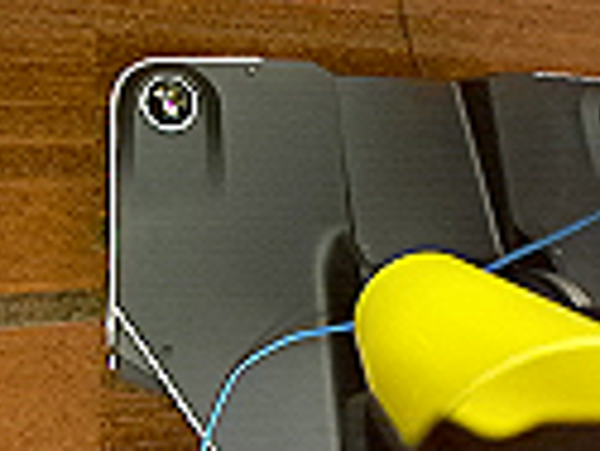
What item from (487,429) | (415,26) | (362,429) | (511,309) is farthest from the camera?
(415,26)

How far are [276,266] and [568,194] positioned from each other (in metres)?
0.363

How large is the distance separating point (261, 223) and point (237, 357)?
0.126 metres

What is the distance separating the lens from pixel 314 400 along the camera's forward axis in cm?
39.3

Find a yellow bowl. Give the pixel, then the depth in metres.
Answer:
[501, 347], 0.127 metres

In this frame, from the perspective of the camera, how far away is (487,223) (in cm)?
51.4

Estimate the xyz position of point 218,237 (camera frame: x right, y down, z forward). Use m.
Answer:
(-0.077, 0.011, 0.412)

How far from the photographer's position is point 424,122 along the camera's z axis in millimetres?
534

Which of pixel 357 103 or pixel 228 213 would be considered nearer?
pixel 228 213

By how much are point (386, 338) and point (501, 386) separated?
0.173 ft

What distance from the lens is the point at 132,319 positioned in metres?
0.379

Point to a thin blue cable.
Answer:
[300, 338]

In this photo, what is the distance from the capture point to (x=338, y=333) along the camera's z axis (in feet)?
1.344

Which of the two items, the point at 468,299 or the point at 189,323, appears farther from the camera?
the point at 189,323

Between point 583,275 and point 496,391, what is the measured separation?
1.337ft

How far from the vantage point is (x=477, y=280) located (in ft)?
0.584

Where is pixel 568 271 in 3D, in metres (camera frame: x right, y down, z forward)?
(0.306, 0.052, 0.494)

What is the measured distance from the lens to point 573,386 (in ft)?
0.505

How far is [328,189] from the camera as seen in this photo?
443mm
